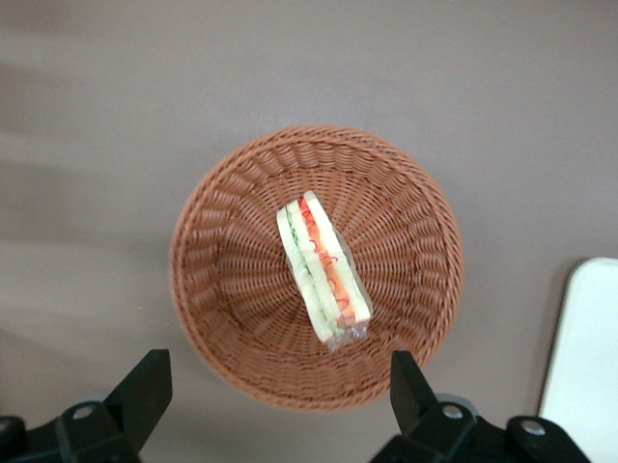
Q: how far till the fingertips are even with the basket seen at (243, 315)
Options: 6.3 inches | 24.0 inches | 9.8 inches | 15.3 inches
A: 9.8 inches
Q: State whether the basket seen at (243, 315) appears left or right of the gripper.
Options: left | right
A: left
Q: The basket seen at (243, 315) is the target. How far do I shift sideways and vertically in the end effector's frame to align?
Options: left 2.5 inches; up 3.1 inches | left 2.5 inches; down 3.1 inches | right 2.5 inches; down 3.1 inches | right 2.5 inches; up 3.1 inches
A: left 2.5 inches; down 3.1 inches
